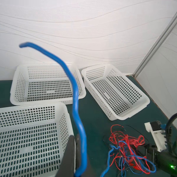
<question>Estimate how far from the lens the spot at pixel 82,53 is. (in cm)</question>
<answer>about 60.9 cm</answer>
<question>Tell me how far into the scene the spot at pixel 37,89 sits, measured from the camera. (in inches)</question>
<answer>about 21.9 in</answer>
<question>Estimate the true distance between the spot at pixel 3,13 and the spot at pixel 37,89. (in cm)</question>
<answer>about 36.0 cm</answer>
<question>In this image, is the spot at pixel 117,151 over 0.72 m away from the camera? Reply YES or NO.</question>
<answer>NO</answer>
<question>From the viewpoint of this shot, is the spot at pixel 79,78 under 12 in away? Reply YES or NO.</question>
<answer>NO</answer>
